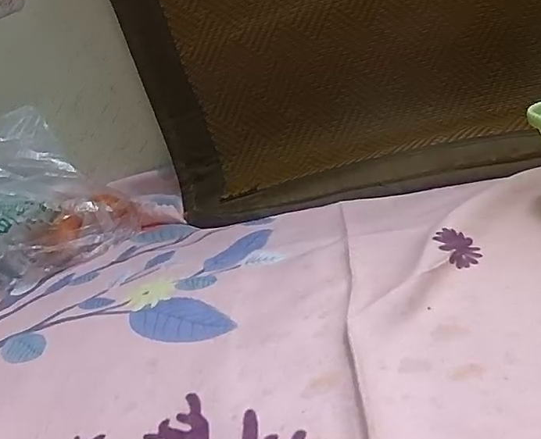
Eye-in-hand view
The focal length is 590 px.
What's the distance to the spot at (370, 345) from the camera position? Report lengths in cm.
21.1 cm
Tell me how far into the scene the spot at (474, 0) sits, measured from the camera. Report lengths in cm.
39.2 cm
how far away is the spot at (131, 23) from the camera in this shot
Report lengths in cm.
43.0 cm
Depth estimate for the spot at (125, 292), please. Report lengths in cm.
33.0 cm
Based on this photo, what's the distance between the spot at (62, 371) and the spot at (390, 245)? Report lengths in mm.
175 mm
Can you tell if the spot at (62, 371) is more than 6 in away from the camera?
Yes
